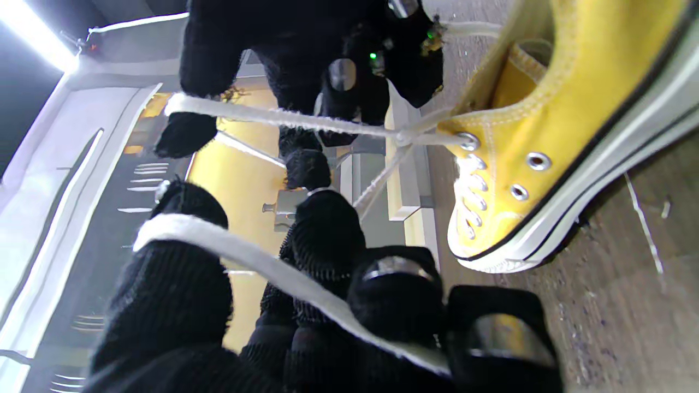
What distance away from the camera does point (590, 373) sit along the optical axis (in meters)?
0.15

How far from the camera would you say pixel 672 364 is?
0.348 ft

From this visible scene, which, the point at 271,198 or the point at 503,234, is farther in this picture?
the point at 271,198

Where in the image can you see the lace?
(284, 272)

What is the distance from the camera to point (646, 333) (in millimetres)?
117

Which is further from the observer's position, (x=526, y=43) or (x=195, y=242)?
(x=526, y=43)

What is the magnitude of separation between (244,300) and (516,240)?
0.49 meters

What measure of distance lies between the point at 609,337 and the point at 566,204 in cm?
6.6

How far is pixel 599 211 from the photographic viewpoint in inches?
5.43

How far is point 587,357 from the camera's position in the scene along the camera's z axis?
0.15m

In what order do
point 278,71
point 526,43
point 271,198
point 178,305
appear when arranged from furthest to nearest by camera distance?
point 271,198 > point 278,71 > point 526,43 > point 178,305

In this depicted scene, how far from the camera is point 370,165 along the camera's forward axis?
65.4 centimetres

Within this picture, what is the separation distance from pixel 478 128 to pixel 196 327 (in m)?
0.12

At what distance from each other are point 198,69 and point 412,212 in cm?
46.8

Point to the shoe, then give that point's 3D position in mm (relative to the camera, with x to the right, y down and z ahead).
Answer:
(551, 141), at (77, -25, 107)

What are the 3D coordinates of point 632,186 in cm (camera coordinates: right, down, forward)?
(12.0, -1.0, 12.0)

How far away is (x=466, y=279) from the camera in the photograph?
12.93 inches

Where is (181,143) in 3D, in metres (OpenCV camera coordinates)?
(-0.073, -0.032, 0.138)

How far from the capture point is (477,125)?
12.1cm
